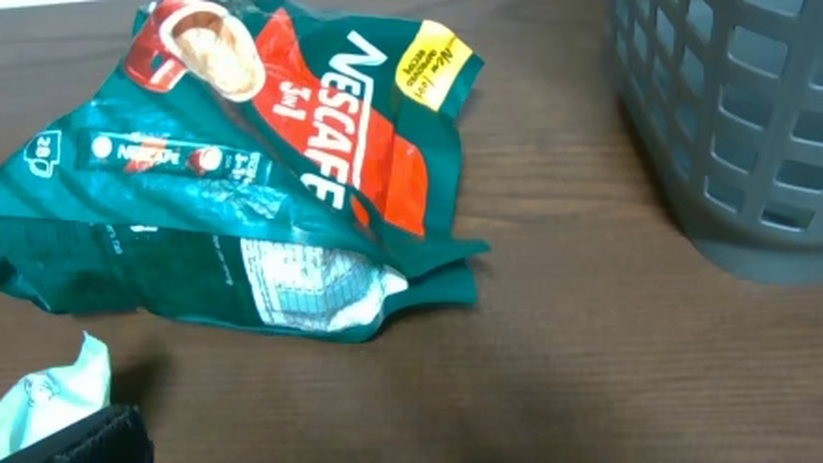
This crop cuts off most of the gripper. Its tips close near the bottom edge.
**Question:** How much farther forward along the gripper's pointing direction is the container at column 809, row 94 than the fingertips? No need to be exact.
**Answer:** Roughly 0.12 m ahead of the tips.

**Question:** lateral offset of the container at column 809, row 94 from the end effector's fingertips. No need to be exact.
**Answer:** Roughly 0.12 m to the right for the container at column 809, row 94.

